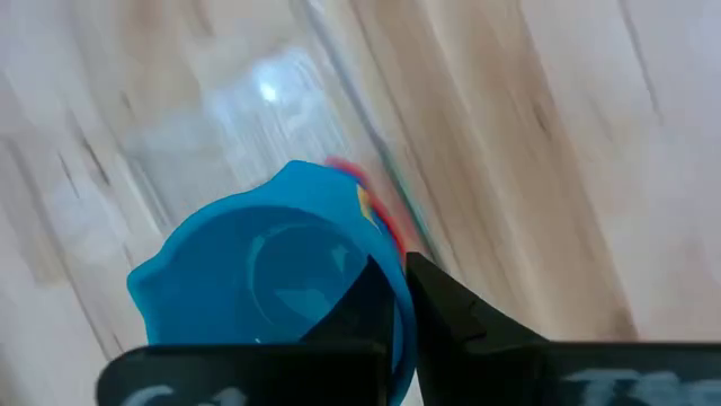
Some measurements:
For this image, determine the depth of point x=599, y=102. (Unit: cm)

18.6 centimetres

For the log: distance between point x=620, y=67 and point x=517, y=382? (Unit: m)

0.203 metres

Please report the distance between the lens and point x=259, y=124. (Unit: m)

0.205 metres

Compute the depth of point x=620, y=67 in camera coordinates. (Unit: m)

0.184 metres

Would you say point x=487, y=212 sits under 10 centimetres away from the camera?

No

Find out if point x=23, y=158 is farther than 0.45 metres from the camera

No

